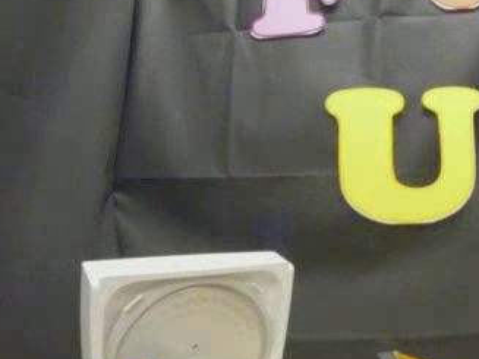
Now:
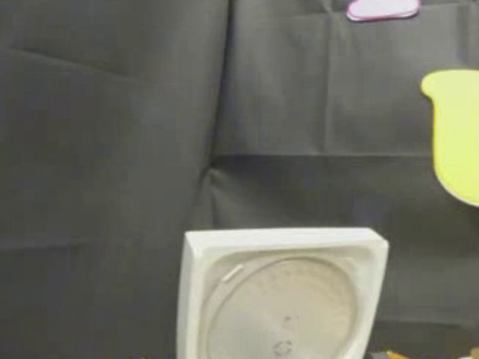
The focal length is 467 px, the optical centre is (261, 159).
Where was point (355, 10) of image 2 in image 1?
[259, 29]
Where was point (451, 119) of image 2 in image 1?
[356, 137]
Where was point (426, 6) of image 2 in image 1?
[331, 23]
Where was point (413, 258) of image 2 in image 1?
[318, 278]
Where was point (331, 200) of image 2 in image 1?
[236, 220]
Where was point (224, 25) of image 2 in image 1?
[127, 44]
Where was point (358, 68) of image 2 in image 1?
[261, 87]
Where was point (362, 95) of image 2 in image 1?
[265, 115]
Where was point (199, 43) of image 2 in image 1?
[101, 62]
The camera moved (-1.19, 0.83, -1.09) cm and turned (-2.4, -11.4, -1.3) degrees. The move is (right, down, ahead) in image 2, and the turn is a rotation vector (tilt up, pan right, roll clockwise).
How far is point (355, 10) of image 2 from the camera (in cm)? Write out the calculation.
In image 1: (259, 29)
Lens distortion: too large to triangulate
Estimated depth ≈ 114.6 cm
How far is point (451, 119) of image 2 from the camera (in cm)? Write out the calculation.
In image 1: (356, 137)
Lens distortion: too large to triangulate
Estimated depth ≈ 95.9 cm
